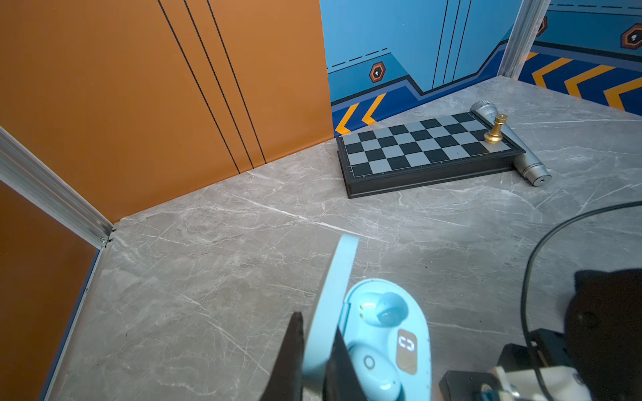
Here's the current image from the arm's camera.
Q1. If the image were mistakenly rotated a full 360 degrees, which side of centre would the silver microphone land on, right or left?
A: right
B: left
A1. A: right

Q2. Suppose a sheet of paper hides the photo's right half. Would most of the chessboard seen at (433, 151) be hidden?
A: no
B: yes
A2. B: yes

